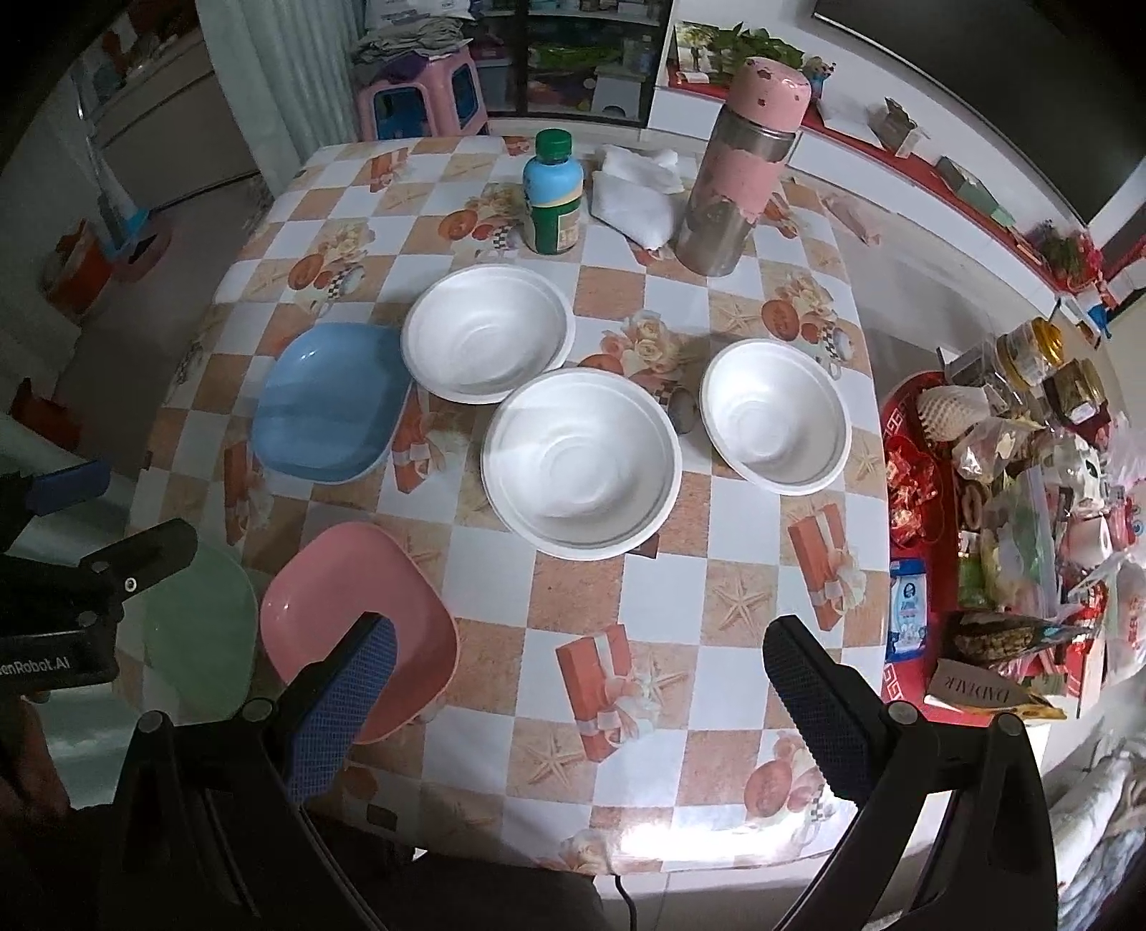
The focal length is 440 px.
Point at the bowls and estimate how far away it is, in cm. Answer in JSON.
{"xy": [581, 461], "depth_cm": 32.6}
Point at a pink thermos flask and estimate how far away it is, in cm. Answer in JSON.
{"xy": [738, 163], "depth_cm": 25.8}
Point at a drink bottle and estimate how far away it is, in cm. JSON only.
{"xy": [551, 193], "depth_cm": 30.5}
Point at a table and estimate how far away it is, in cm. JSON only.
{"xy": [730, 615], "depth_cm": 30.4}
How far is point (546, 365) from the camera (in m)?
0.303
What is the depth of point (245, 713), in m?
0.060
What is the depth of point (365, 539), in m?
0.284
